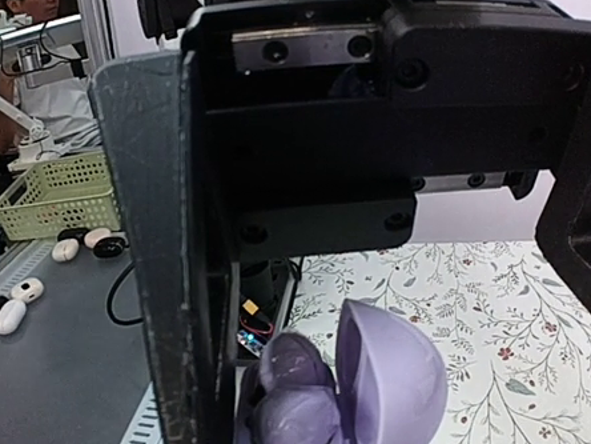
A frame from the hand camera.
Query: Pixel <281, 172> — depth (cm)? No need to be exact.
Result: 11 centimetres
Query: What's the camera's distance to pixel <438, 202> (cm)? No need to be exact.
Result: 67 centimetres
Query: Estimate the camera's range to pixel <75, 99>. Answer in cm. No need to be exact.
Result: 114 centimetres
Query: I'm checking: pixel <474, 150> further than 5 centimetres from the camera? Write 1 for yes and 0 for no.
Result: 1
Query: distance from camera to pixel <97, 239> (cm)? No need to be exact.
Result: 72 centimetres
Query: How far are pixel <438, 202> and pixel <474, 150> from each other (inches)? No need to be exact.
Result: 23 inches
